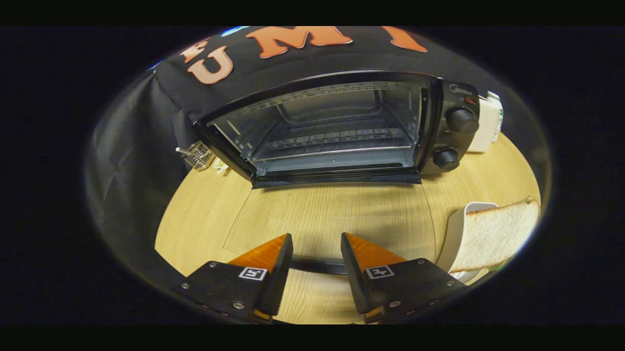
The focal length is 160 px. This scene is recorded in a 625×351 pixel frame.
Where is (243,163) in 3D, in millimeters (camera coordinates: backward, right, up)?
(-279, -138, 40)

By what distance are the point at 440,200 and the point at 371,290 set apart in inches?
8.43

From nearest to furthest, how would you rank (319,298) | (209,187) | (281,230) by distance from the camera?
(319,298)
(281,230)
(209,187)

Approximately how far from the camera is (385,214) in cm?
21.4

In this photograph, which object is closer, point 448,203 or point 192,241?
point 448,203

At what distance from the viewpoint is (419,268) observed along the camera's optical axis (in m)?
0.065

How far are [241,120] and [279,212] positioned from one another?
205 millimetres

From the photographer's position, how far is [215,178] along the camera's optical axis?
1.420 ft

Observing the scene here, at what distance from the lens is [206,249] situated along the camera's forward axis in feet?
0.889

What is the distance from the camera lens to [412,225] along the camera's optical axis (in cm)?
18.7

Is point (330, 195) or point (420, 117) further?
point (330, 195)

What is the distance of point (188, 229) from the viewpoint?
0.334 meters

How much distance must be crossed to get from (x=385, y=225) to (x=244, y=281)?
19.4 cm

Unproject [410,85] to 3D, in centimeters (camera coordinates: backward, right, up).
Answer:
(-10.8, 9.2, 10.9)

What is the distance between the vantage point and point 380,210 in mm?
220

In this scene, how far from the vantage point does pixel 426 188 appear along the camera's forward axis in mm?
213

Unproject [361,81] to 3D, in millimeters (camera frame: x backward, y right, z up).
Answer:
(-120, 43, 110)

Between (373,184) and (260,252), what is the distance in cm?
20.6

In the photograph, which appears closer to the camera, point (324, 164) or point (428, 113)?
point (428, 113)

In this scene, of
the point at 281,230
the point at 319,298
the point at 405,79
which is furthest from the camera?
the point at 281,230

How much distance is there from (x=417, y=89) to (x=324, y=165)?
19.8cm

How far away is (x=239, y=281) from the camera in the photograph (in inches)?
2.46
